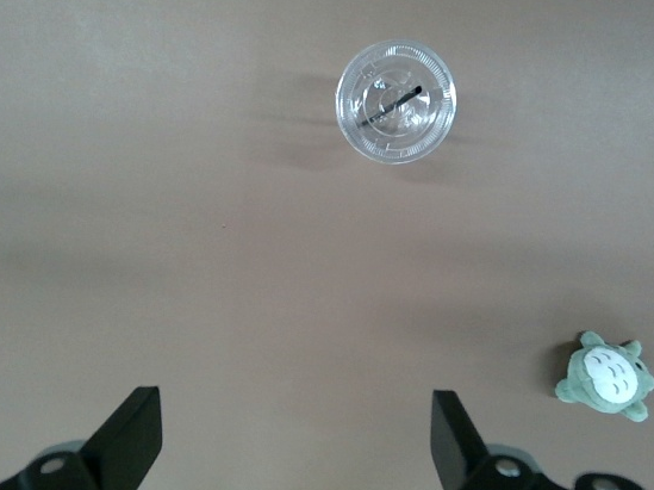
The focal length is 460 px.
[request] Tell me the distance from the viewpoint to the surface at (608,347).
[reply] About 53.7 cm
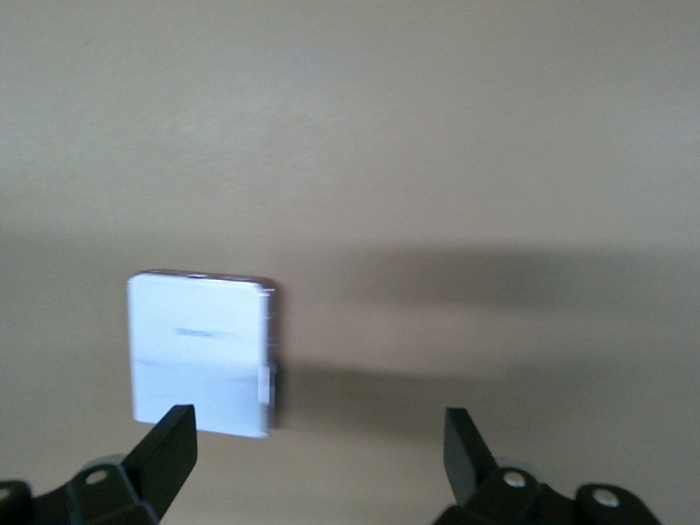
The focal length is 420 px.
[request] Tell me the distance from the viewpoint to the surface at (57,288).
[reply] About 24.0 cm
